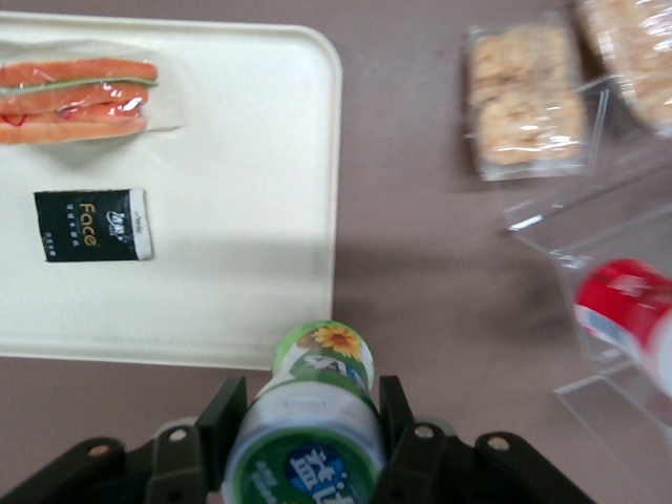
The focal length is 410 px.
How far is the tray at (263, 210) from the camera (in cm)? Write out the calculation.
Physical size ≈ 26.9 cm
Edge pixels: (156, 362), (173, 21)
Size in the image = sqrt((173 - 156)^2 + (362 - 21)^2) = 341 px
Distance = focal length * physical size / size in the image = 410 * 26.9 / 341 = 32.3 cm
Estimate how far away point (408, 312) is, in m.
0.336
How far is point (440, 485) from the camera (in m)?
0.087
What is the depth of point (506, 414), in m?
0.354
